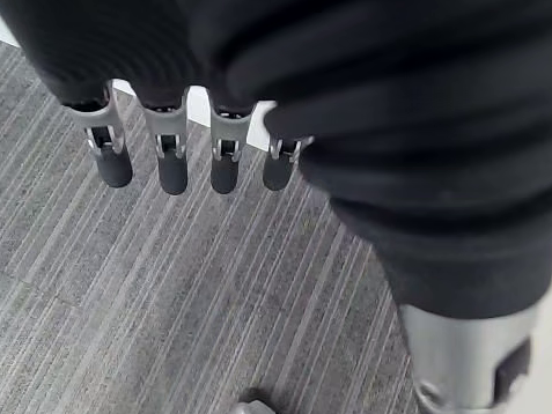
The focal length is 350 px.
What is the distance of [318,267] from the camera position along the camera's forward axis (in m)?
0.61

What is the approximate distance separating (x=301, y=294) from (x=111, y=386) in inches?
13.24

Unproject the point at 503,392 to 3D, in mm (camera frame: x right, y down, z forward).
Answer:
(57, 47, 89)

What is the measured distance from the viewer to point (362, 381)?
56.6 centimetres

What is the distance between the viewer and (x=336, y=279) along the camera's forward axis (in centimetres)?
60.7

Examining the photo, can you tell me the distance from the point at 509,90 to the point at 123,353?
0.62 metres

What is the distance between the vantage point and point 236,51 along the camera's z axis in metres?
0.06

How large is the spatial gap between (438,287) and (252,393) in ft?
1.79

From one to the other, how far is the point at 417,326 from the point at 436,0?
6.8 cm

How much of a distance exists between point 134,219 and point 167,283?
0.13 metres

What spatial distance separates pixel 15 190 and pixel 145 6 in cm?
69.1

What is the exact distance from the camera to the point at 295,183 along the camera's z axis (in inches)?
25.58

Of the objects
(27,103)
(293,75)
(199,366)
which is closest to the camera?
(293,75)

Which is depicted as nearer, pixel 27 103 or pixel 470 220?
pixel 470 220

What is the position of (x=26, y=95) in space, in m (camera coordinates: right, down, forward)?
(-0.472, -0.210, 0.657)

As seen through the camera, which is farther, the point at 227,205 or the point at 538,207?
the point at 227,205

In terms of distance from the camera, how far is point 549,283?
3.13 inches

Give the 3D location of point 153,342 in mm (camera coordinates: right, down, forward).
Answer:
(-199, 221, 551)

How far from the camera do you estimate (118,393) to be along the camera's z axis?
1.723 feet

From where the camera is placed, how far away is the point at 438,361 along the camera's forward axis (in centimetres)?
8.7

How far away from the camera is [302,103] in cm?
6.6

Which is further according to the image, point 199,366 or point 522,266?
point 199,366

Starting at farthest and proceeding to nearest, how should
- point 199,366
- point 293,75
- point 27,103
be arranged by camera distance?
point 27,103
point 199,366
point 293,75
